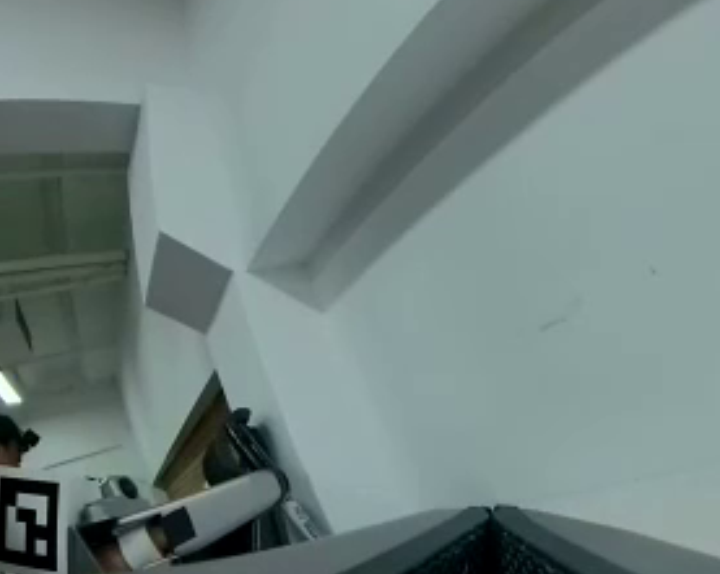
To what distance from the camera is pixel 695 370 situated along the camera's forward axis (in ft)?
1.21

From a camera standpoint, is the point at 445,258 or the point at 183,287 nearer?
the point at 445,258

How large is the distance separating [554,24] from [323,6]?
0.42m

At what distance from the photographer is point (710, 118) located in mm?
332

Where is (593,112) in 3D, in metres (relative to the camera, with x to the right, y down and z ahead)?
(0.308, -0.255, 0.459)

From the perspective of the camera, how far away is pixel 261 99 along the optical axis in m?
0.89

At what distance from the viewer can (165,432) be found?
2.76 meters

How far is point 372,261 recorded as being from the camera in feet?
2.86

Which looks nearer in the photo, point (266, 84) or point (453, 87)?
point (453, 87)

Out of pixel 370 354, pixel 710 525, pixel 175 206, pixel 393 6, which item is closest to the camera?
pixel 710 525

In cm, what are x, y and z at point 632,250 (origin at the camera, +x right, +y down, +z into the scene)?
(35.3, -5.6, 43.2)

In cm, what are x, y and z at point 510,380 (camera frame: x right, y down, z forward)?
(24.7, 15.8, 61.2)

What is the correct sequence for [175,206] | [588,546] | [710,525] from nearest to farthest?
1. [588,546]
2. [710,525]
3. [175,206]

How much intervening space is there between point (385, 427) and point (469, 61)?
783 mm

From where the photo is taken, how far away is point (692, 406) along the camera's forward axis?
37.2cm

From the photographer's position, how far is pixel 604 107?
44.6cm

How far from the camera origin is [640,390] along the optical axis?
1.417 feet

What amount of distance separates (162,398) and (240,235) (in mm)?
2029

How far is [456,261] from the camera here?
2.245 feet

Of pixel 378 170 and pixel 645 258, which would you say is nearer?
pixel 645 258

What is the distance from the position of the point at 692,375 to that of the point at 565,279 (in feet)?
0.75

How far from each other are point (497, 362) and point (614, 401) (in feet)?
0.70

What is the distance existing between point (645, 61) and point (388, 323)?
674 mm
